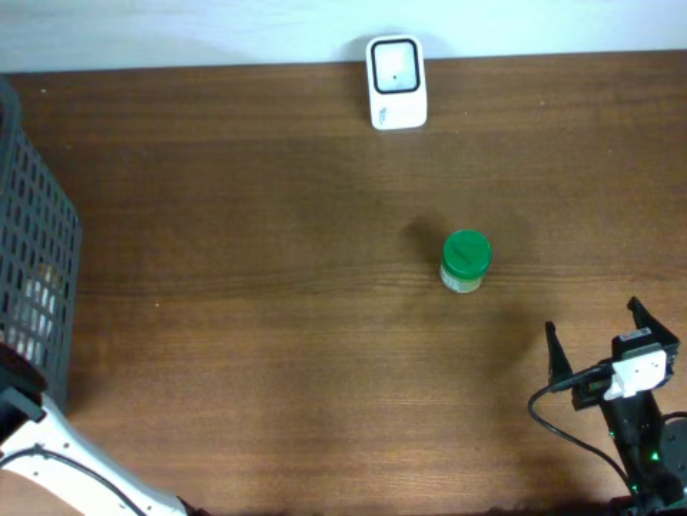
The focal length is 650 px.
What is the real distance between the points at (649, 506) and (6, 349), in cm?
62.8
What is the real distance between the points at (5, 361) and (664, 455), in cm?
58.6
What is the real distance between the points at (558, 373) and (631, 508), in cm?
14.8
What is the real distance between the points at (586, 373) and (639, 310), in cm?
10.6
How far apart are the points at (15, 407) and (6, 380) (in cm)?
3.1
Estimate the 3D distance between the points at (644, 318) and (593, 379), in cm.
9.8
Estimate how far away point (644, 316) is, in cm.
73.6
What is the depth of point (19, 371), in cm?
56.7
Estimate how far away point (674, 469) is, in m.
0.59
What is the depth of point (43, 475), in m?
0.60
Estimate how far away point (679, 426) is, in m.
0.60
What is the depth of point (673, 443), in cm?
59.8
